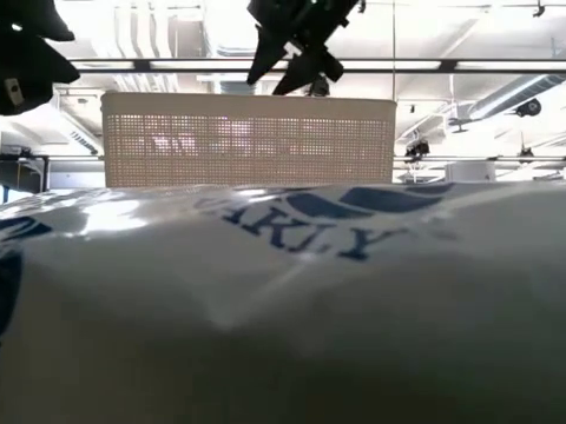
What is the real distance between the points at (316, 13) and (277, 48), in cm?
7.0
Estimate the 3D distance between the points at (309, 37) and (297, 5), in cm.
5.4
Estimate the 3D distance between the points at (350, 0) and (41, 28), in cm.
41.4
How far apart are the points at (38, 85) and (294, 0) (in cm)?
36.3
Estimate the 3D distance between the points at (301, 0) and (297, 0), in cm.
0.5
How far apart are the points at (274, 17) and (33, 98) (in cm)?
29.1
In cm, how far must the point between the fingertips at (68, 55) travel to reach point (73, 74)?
1.3
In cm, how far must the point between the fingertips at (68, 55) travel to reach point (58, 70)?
1.4
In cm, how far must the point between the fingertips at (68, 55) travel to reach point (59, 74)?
1.4
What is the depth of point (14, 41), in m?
0.26
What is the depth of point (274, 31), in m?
0.47
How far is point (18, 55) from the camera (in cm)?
24.8
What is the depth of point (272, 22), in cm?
46.3
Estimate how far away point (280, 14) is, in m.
0.46
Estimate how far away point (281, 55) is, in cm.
51.1
